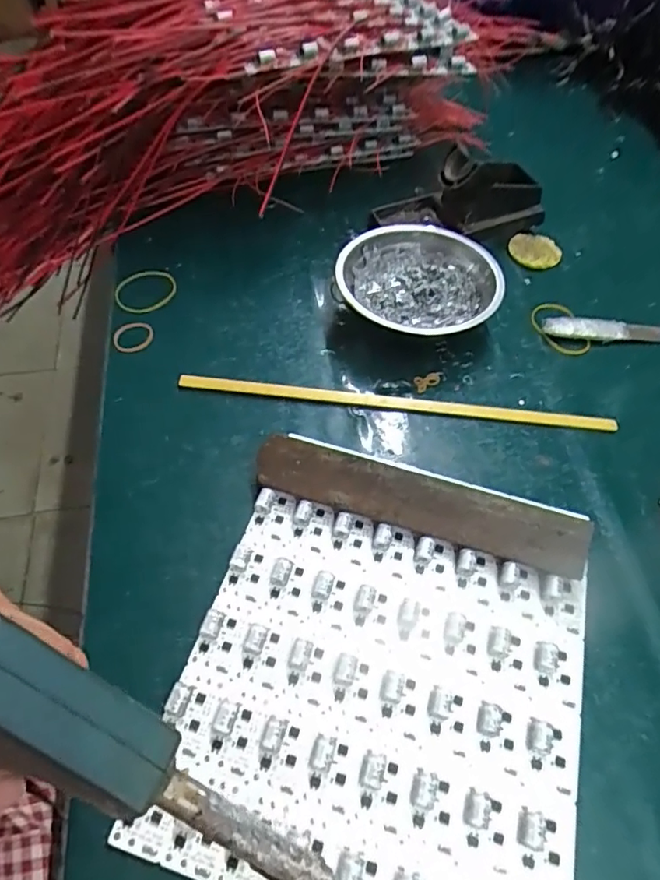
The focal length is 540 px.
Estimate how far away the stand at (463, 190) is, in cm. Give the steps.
Opposite edges: (385, 205), (540, 224)
True size ~ 14.3 cm
Apparent size = sqrt((540 - 385)**2 + (224 - 205)**2) = 156 px
Depth = focal length * true size / apparent size = 540 * 14.3 / 156 = 49.5 cm
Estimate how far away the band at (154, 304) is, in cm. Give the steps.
Opposite edges: (114, 292), (176, 292)
True size ~ 5.2 cm
Apparent size = 176 - 114 = 62 px
Depth = focal length * true size / apparent size = 540 * 5.2 / 62 = 45.3 cm
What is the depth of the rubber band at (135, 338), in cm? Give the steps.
Opposite edges: (111, 338), (153, 338)
True size ~ 3.3 cm
Apparent size = 153 - 111 = 42 px
Depth = focal length * true size / apparent size = 540 * 3.3 / 42 = 42.4 cm
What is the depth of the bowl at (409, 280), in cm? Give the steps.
Opposite edges: (334, 280), (505, 281)
True size ~ 13.9 cm
Apparent size = sqrt((505 - 334)**2 + (281 - 280)**2) = 171 px
Depth = focal length * true size / apparent size = 540 * 13.9 / 171 = 43.9 cm
